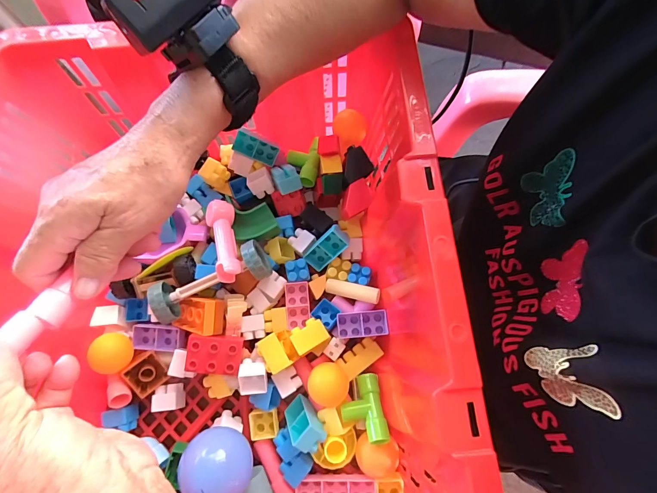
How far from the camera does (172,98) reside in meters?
0.202

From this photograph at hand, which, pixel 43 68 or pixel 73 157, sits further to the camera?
pixel 73 157

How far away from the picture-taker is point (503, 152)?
0.269m

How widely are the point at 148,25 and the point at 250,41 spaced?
0.195 ft

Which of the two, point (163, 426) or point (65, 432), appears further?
point (163, 426)

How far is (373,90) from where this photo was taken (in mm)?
314

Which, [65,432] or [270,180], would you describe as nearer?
[65,432]

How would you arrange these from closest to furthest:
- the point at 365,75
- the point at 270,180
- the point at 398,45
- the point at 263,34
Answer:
the point at 263,34 < the point at 398,45 < the point at 365,75 < the point at 270,180

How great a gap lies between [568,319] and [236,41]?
0.871ft

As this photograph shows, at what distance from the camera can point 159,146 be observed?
19.7cm

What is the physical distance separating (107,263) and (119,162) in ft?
0.194

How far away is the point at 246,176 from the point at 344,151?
112 millimetres

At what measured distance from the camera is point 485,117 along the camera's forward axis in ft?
1.407

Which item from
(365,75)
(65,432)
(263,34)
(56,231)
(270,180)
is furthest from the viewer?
(270,180)

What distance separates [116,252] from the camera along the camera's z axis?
200 millimetres

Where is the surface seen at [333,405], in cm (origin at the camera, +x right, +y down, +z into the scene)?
(0.4, 14.0, 30.2)

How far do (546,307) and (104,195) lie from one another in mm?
292

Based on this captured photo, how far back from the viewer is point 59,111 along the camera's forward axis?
0.313m

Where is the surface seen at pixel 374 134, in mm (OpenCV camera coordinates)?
(46, -112, 342)

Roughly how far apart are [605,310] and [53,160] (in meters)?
0.442

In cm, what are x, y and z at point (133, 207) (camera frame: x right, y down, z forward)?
(-11.1, -2.2, 19.4)

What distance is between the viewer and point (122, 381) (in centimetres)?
31.5

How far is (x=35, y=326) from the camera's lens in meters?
0.185
